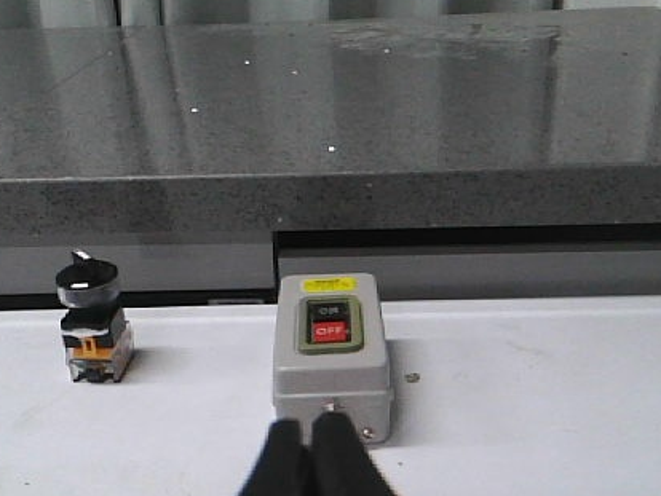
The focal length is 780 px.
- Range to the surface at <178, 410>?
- About 0.435 meters.
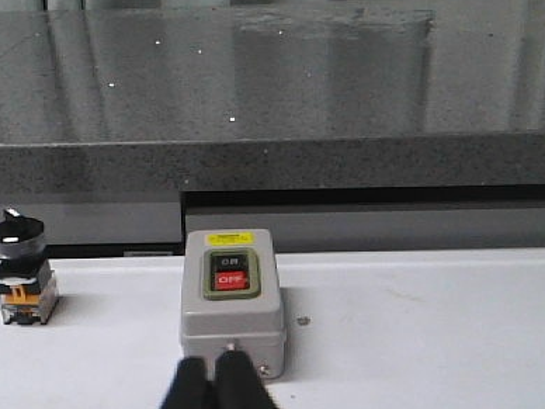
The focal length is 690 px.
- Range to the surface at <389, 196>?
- About 0.543 meters.
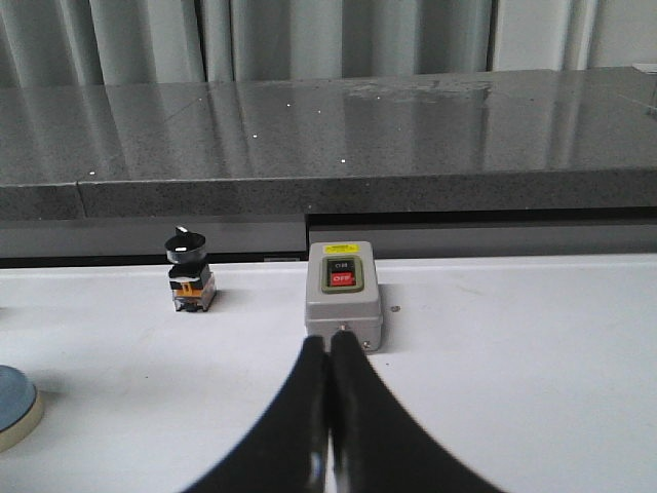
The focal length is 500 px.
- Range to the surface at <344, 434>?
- About 0.079 meters.
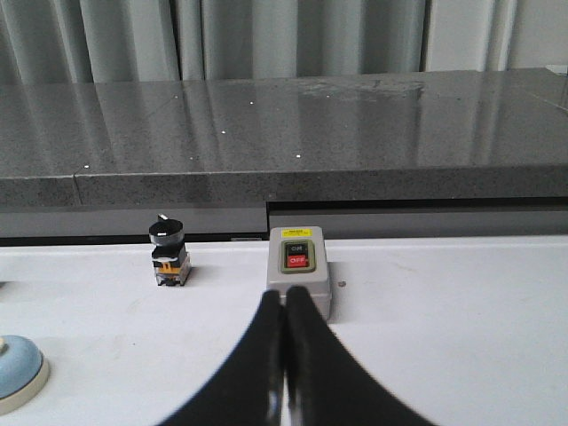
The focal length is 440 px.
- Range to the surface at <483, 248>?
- About 0.526 meters.
